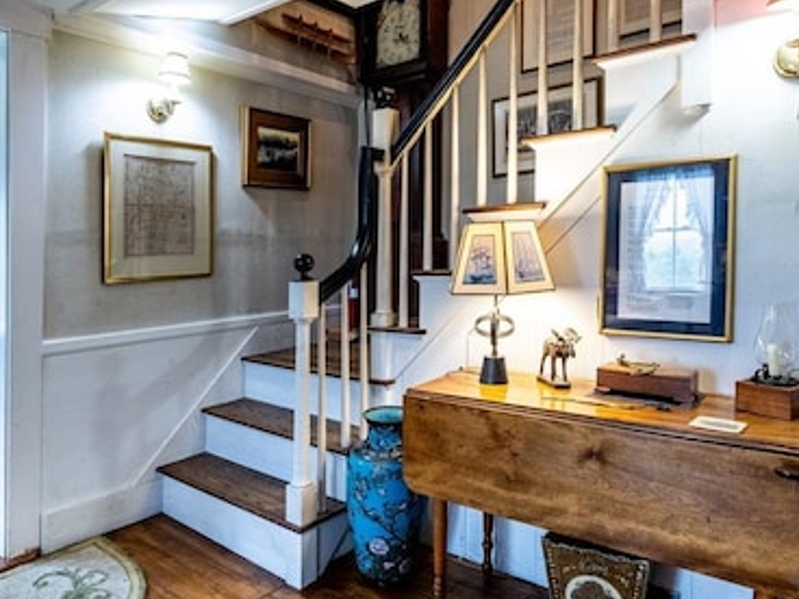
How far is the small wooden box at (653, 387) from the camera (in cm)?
181.6
